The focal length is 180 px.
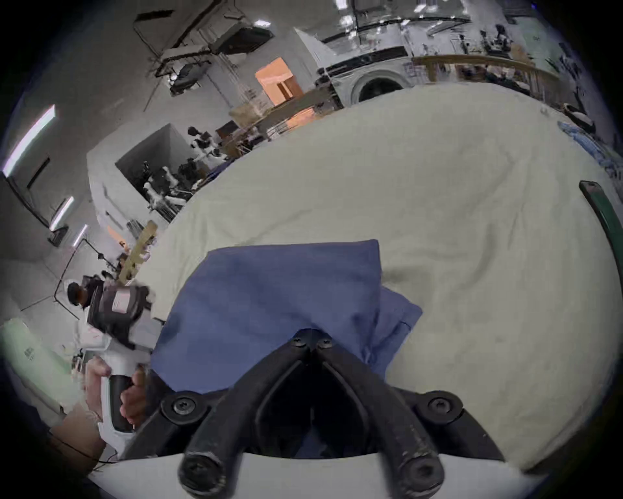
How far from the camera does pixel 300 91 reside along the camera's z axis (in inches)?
173.32

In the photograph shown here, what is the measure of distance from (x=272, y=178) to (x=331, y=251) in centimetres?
31.2

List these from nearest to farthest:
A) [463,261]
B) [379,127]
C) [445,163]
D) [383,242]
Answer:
[463,261], [383,242], [445,163], [379,127]

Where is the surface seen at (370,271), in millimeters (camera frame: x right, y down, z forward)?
(44, 16, 132)

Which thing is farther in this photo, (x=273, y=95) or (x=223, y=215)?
(x=273, y=95)

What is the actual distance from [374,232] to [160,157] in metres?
6.456

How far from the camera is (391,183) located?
195 mm

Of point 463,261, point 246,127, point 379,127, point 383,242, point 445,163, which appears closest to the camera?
point 463,261

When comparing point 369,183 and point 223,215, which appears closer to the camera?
point 369,183

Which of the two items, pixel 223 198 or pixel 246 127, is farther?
pixel 246 127

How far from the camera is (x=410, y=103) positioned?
1.238ft

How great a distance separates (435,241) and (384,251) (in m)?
0.043

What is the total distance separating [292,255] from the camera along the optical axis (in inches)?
6.93

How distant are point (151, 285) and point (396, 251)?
65.2 cm

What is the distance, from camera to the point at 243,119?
128.0cm

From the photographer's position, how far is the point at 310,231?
0.682 feet

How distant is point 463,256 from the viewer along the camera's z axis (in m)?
0.106

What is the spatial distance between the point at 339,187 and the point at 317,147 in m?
0.237

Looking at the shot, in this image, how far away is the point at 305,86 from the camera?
13.849 ft

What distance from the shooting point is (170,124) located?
3077 mm

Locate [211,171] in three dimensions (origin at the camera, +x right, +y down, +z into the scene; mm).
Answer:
(-693, -541, 1089)

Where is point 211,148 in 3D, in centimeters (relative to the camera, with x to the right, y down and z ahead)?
(-206.3, -208.8, 307.5)

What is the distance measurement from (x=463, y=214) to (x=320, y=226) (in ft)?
0.486
